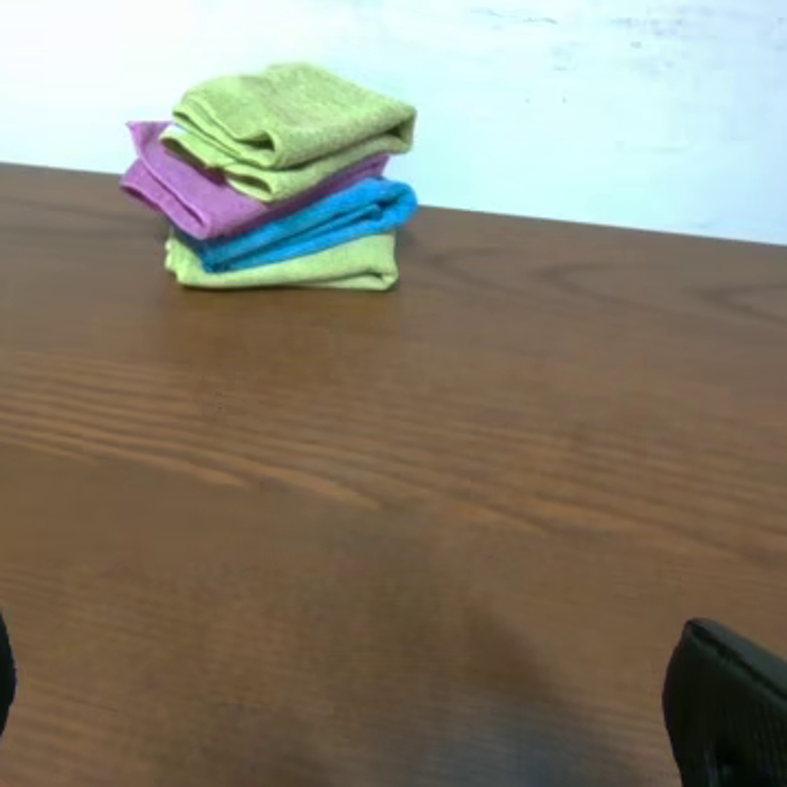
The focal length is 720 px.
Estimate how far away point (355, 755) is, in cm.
23.9
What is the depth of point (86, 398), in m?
0.38
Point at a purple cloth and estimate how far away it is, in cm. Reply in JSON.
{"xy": [201, 201], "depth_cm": 44.0}
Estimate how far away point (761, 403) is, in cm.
40.0
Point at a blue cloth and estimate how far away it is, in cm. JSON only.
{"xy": [366, 209], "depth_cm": 48.0}
